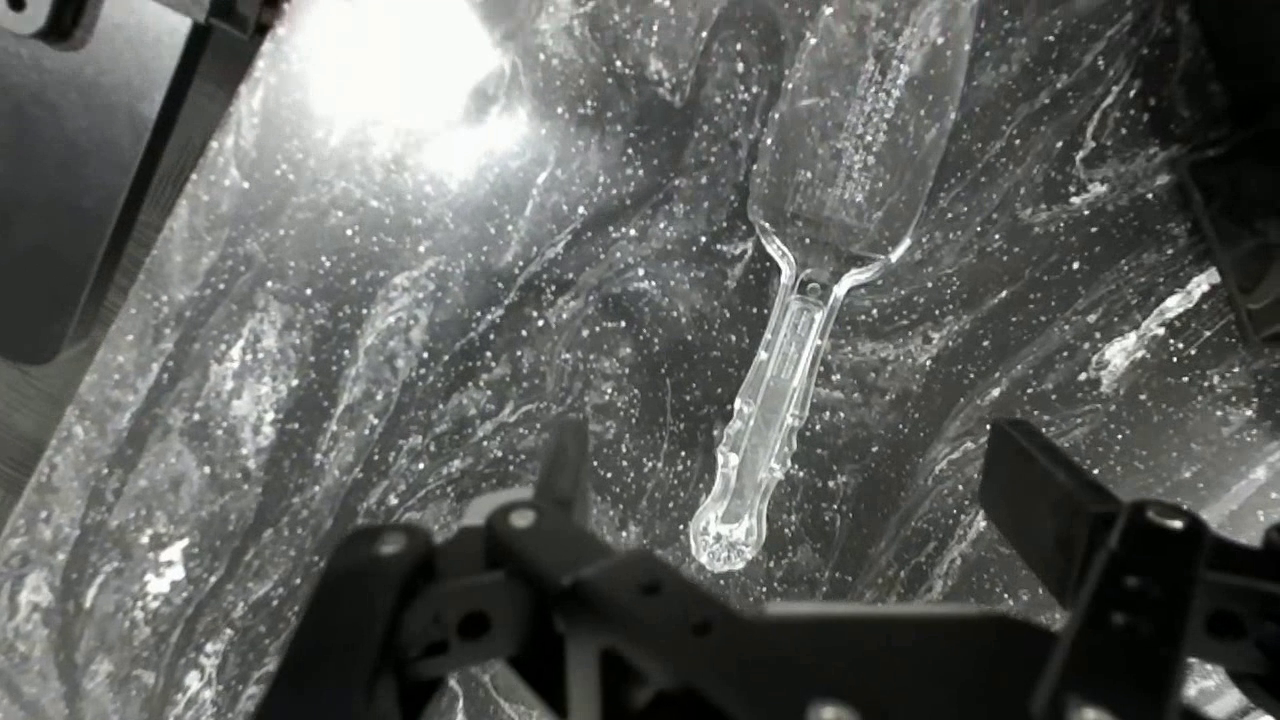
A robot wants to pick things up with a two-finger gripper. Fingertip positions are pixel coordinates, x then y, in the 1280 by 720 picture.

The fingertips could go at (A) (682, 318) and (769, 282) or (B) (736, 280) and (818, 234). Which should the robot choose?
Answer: B

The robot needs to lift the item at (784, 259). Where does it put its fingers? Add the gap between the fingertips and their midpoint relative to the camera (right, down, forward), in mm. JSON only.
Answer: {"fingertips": [[738, 276], [818, 238]], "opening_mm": 28, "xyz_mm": [43, -34, 241]}

